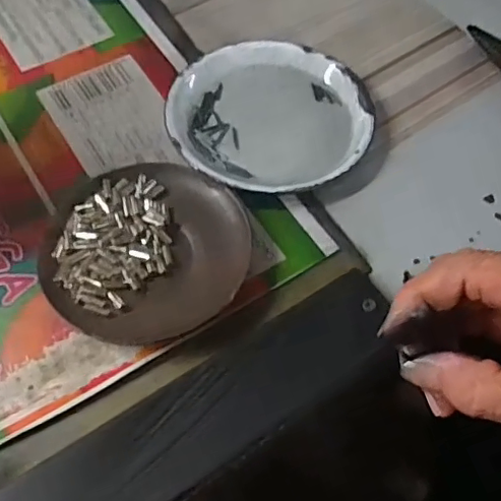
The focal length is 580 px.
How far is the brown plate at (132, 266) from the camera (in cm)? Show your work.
Edge pixels: (38, 255), (253, 255)
Real span ~ 12.4 cm
Span in the image = 253 - 38 = 215 px
Depth = focal length * real span / span in the image = 580 * 12.4 / 215 = 33.5 cm
